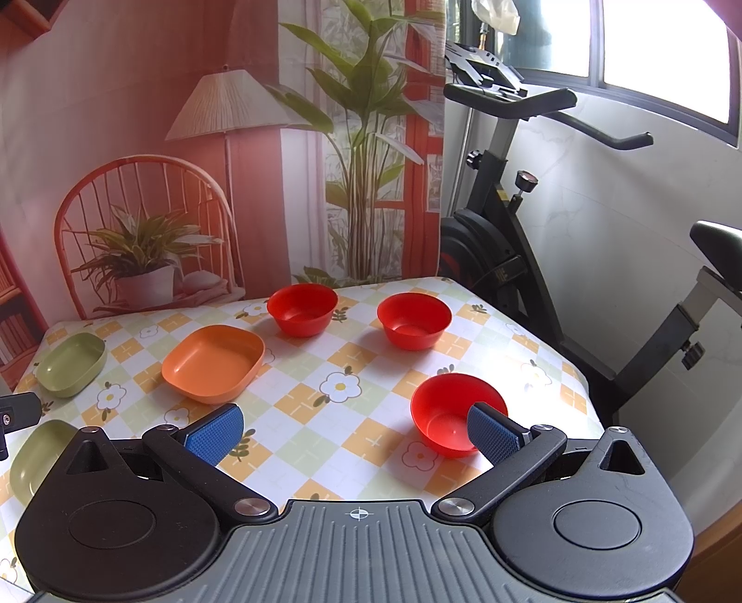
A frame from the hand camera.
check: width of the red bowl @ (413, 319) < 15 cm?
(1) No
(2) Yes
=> 2
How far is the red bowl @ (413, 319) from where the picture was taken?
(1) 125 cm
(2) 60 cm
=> 2
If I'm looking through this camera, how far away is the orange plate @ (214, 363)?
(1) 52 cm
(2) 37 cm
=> 1
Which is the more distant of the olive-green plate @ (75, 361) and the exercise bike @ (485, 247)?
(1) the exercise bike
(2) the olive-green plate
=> 1
